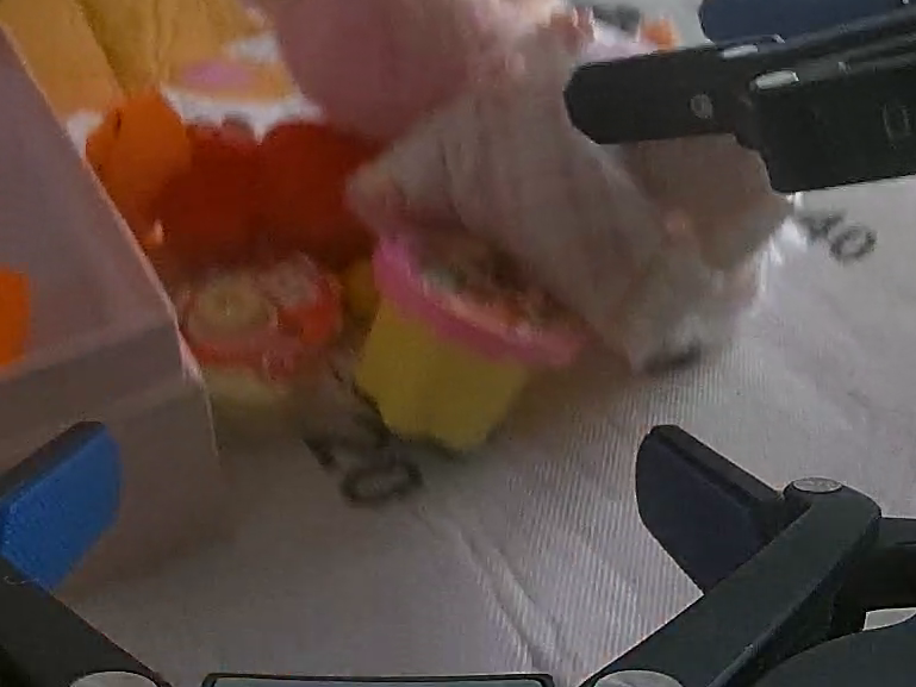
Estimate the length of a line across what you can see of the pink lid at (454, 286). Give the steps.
Physical size: about 5.3 cm
Edge pixels: (385, 239), (566, 363)
Size in the image = sqrt((566 - 385)^2 + (363 - 239)^2) = 219 px
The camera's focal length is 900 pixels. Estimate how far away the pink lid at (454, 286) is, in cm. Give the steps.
Depth = focal length * physical size / size in the image = 900 * 5.3 / 219 = 21.8 cm
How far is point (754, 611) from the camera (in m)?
0.07
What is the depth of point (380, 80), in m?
0.23
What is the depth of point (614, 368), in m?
0.25
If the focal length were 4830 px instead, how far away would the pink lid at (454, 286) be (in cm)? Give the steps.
Depth = focal length * physical size / size in the image = 4830 * 5.3 / 219 = 116.9 cm
